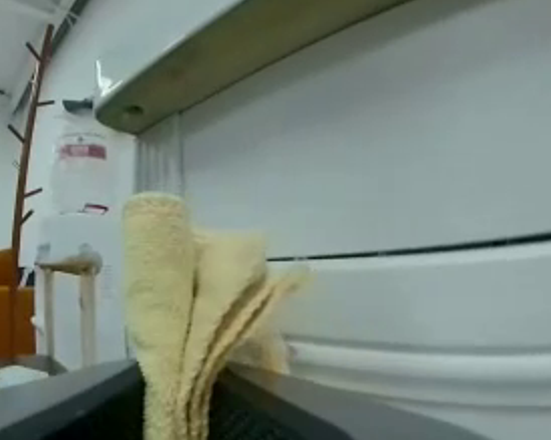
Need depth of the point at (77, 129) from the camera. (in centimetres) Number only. 97.6
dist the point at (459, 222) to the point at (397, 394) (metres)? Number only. 0.062
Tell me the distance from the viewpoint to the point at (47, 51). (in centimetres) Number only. 94.0
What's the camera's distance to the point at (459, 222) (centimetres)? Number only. 9.7
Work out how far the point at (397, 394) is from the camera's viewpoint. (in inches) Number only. 4.1
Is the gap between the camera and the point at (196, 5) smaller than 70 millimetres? Nope
